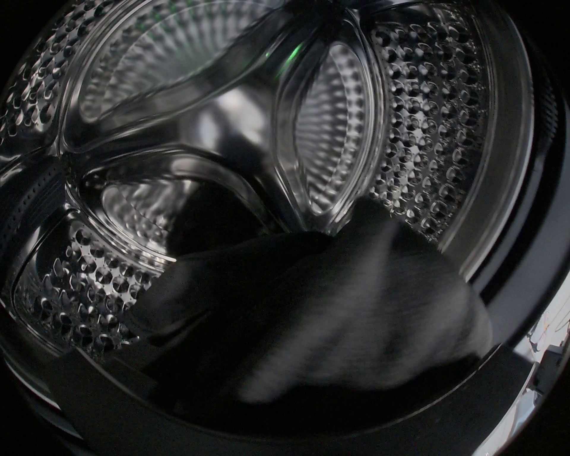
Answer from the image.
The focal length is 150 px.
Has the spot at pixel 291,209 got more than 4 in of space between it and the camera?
Yes.
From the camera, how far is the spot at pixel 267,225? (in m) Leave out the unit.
0.223
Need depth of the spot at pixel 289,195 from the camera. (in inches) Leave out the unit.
8.4
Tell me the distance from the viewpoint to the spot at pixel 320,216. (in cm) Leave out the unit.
27.3
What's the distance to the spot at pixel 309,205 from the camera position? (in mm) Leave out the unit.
251
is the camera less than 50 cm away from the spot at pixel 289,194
Yes.
